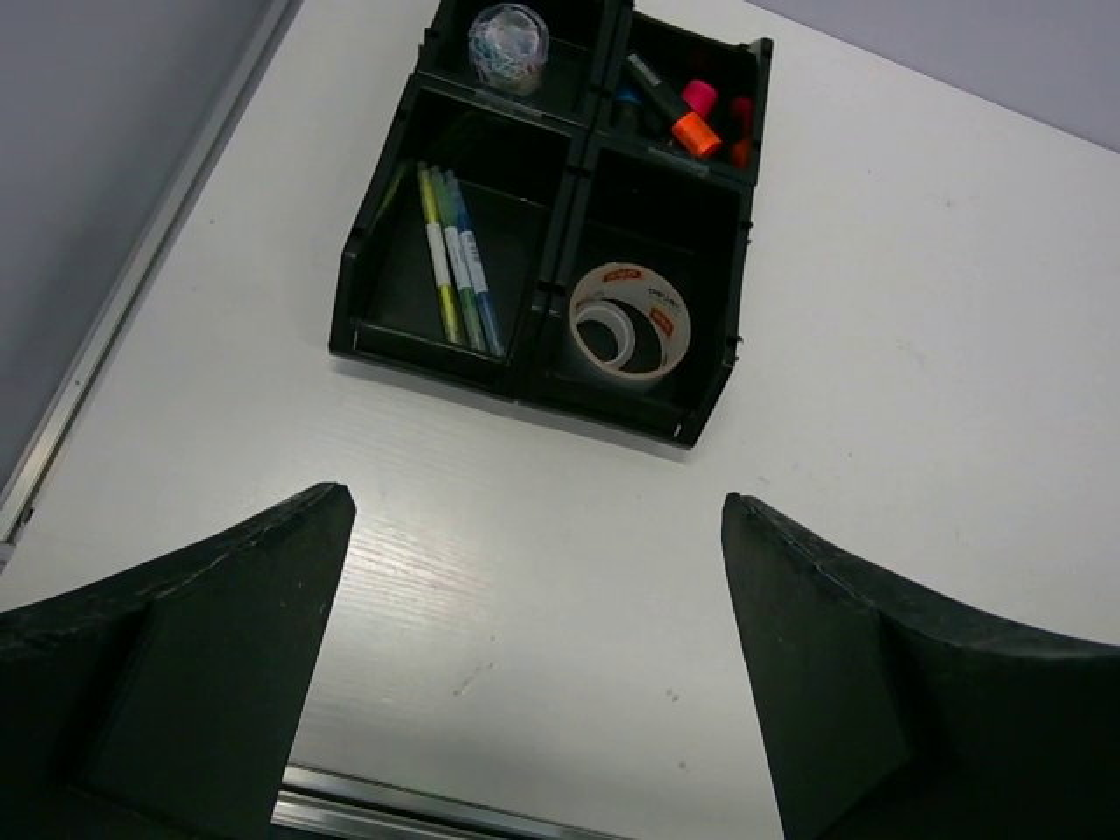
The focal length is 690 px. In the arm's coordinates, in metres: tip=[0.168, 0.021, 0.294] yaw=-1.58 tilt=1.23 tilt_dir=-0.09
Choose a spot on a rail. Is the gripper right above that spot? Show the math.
Rail: pixel (140, 263)
Spot straight below the gripper: (443, 609)
Error right in the image ≈ -0.209 m
Error up in the image ≈ 0.210 m
Image right, in the arm's axes = (cos(yaw), sin(yaw)) = (cos(-1.58), sin(-1.58)) = (-0.009, -1.000)
Image up, in the arm's axes = (-sin(yaw), cos(yaw)) = (1.000, -0.009)
Move = error right × image right + error up × image up = -0.209 × (-0.009, -1.000) + 0.210 × (1.000, -0.009) = (0.212, 0.207) m
Goal = tip + move = (0.168, 0.021) + (0.212, 0.207) = (0.380, 0.228) m
Distance to move = √(0.212² + 0.207²) = 0.296 m
Lined up (within 0.02 m)? 0.296 ≥ 0.02, so no
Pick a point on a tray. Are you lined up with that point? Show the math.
Tray: pixel (438, 359)
Spot straight below the gripper: (443, 609)
Error right in the image ≈ -0.015 m
Error up in the image ≈ 0.146 m
Image right, in the arm's axes = (cos(yaw), sin(yaw)) = (cos(-1.58), sin(-1.58)) = (-0.009, -1.000)
Image up, in the arm's axes = (-sin(yaw), cos(yaw)) = (1.000, -0.009)
Move = error right × image right + error up × image up = -0.015 × (-0.009, -1.000) + 0.146 × (1.000, -0.009) = (0.146, 0.014) m
Goal = tip + move = (0.168, 0.021) + (0.146, 0.014) = (0.314, 0.035) m
Distance to move = √(0.146² + 0.014²) = 0.147 m
Lined up (within 0.02 m)? 0.147 ≥ 0.02, so no
